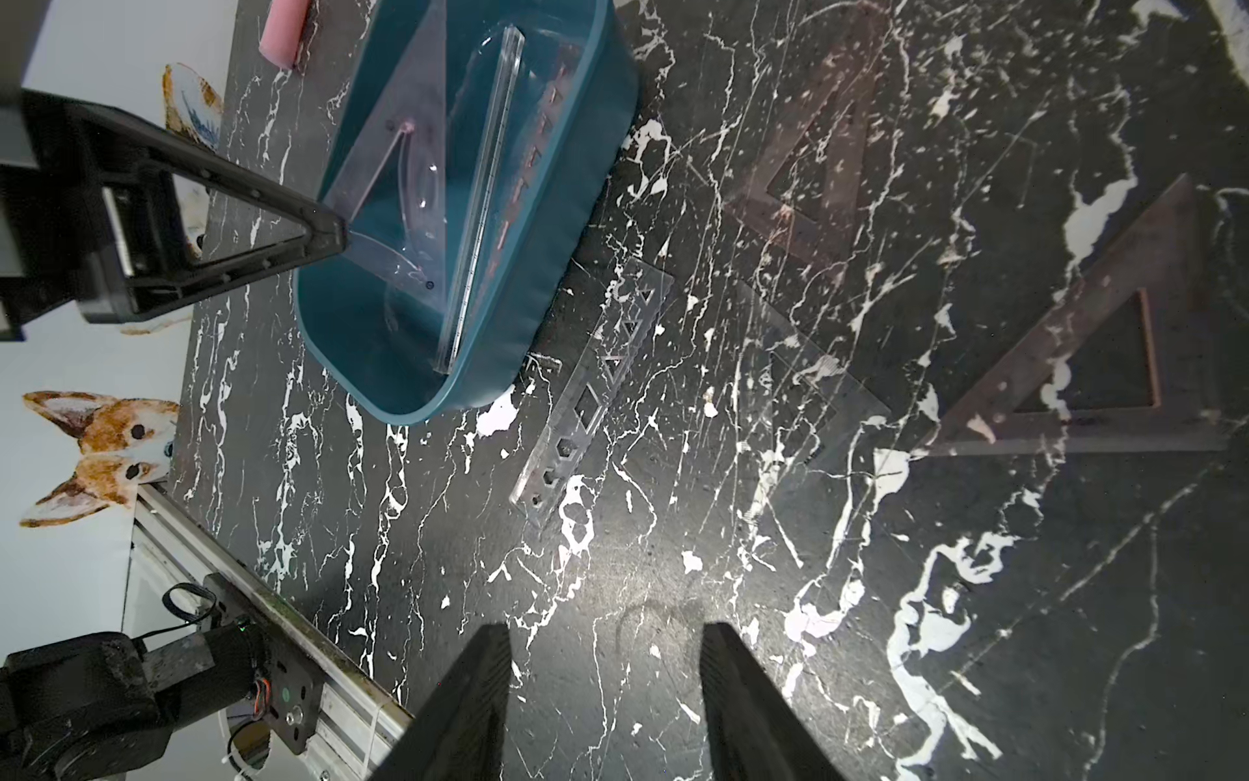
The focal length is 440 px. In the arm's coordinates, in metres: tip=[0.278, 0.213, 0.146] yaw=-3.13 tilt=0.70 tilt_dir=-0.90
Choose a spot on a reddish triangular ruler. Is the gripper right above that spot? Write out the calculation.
Reddish triangular ruler: pixel (1116, 278)
Where the gripper would land: (745, 525)
Offset right in the picture ~ 0.132 m
Offset up in the picture ~ 0.095 m
Picture right, in the arm's axes = (cos(yaw), sin(yaw)) = (cos(-3.13), sin(-3.13)) = (-1.000, -0.012)
Picture up, in the arm's axes = (-sin(yaw), cos(yaw)) = (0.012, -1.000)
Move = offset right * picture right + offset up * picture up = 0.132 * (-1.000, -0.012) + 0.095 * (0.012, -1.000) = (-0.131, -0.097) m
Goal = tip + move = (0.278, 0.213) + (-0.131, -0.097) = (0.147, 0.116) m
Distance to move = sqrt((-0.131)**2 + (-0.097)**2) = 0.163 m
Lined up (within 0.02 m)? 0.163 >= 0.02, so no
